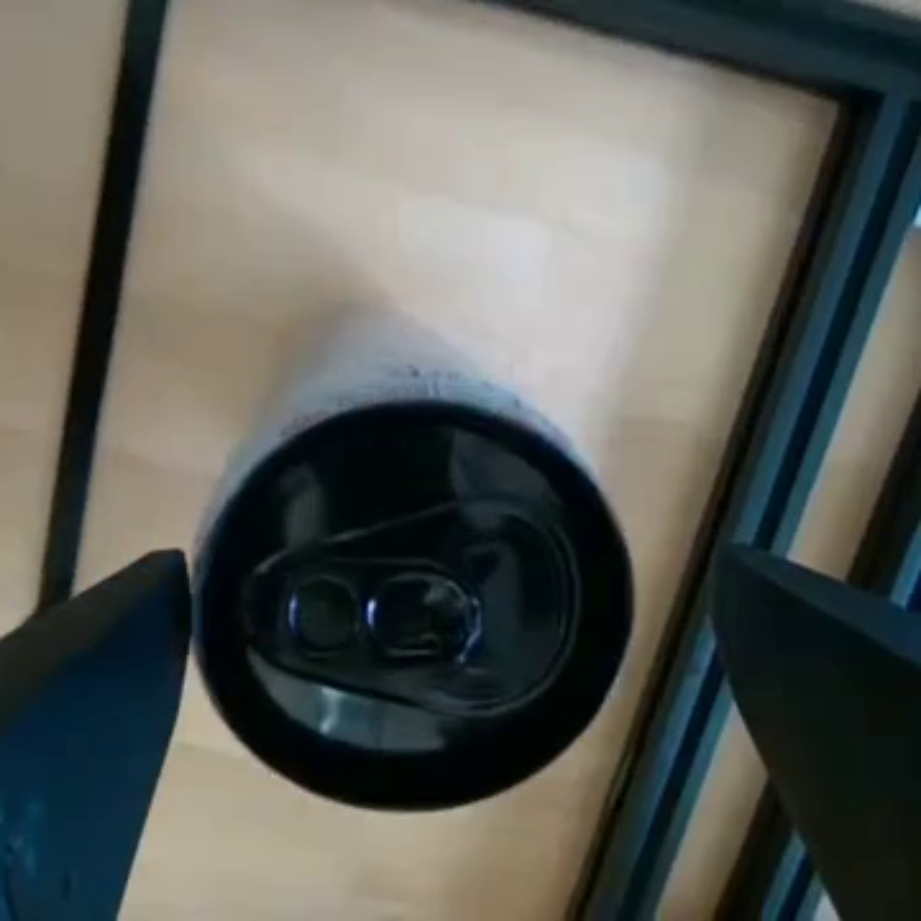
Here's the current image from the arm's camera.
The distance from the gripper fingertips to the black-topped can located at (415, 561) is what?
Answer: 0.4 inches
